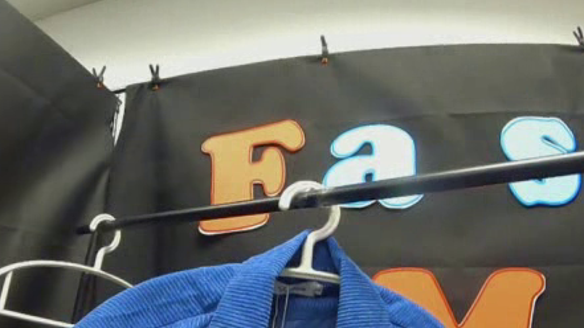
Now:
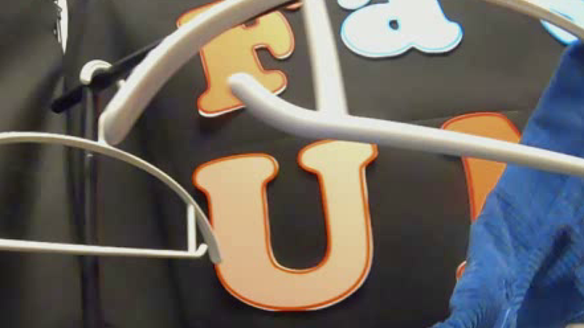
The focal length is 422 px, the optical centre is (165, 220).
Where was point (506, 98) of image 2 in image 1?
[443, 257]
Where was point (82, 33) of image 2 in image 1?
[132, 132]
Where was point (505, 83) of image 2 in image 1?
[446, 243]
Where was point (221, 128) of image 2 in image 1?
[215, 245]
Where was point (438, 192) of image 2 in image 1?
hidden
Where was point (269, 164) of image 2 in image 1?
hidden
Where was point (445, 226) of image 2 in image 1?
out of view
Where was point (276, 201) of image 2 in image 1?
hidden
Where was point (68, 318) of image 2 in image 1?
out of view
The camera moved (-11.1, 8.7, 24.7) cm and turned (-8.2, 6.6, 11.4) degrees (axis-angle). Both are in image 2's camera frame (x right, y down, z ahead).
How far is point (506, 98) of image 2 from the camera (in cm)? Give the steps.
Match in image 1: (443, 257)
Lens distortion: too large to triangulate
Depth by eye ~ 50.1 cm
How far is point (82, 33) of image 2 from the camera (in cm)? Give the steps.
Match in image 1: (132, 132)
Lens distortion: too large to triangulate
Depth by eye ~ 94.0 cm
